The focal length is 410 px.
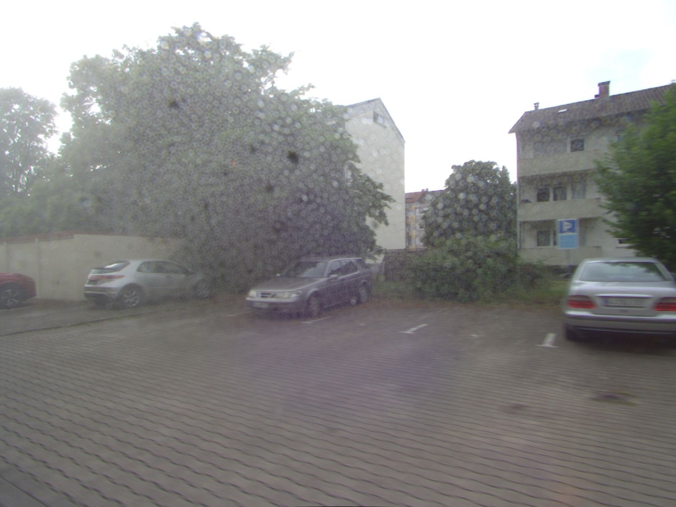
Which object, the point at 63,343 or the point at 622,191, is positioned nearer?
the point at 63,343

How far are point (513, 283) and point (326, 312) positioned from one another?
5.98 meters

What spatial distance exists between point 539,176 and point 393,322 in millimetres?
21967

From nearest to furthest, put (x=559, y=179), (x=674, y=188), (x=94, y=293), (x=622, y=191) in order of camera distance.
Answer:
(x=674, y=188)
(x=622, y=191)
(x=94, y=293)
(x=559, y=179)

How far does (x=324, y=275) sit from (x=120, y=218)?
1531cm

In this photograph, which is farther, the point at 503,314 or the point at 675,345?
the point at 503,314

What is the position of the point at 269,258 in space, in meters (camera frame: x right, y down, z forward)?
(-2.72, 0.20, 16.41)

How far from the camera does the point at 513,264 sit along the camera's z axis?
41.5 feet

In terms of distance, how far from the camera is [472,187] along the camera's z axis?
168 ft

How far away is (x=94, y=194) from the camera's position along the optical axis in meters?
21.5

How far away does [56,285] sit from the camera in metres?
15.3

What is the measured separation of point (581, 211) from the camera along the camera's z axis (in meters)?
24.8

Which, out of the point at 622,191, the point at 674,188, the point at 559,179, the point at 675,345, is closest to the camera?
the point at 675,345

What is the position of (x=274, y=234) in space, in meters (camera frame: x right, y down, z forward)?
(-2.41, -0.70, 15.78)

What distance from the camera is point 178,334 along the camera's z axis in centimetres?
849

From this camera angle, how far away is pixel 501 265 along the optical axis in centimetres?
1209

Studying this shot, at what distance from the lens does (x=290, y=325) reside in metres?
9.08

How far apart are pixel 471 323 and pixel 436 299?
3.97 meters

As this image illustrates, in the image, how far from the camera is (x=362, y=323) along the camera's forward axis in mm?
9296

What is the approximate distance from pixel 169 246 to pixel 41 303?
4.94 meters

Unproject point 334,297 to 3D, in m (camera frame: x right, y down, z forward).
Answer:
(-0.09, 1.14, 11.28)

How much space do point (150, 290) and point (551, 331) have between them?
11209 millimetres

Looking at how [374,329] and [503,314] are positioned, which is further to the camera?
[503,314]
